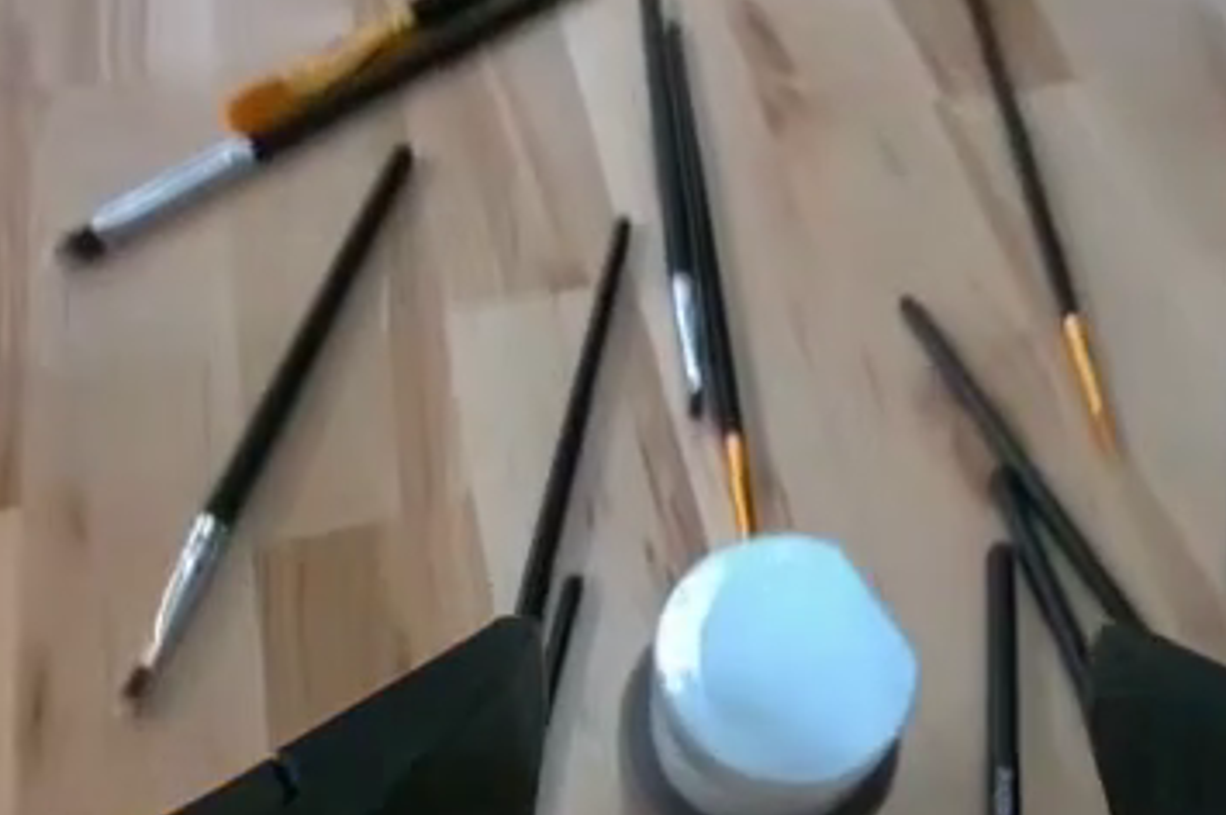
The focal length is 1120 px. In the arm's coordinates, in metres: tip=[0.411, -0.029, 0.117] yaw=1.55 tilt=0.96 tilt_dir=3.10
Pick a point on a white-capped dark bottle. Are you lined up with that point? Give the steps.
White-capped dark bottle: at (771, 716)
Where the gripper would land if lowered straight down: (824, 700)
Error right in the picture ≈ -0.006 m
Error up in the picture ≈ -0.002 m
Picture right, in the arm's axes = (cos(yaw), sin(yaw)) = (cos(1.55), sin(1.55)) = (0.021, 1.000)
Picture up, in the arm's axes = (-sin(yaw), cos(yaw)) = (-1.000, 0.021)
Move = error right × picture right + error up × picture up = -0.006 × (0.021, 1.000) + (-0.002) × (-1.000, 0.021) = (0.002, -0.006) m
Target = tip + move = (0.411, -0.029) + (0.002, -0.006) = (0.413, -0.035) m
Length of the move = √(0.002² + (-0.006)²) = 0.006 m
Lined up (within 0.02 m)? 0.006 < 0.02, so yes
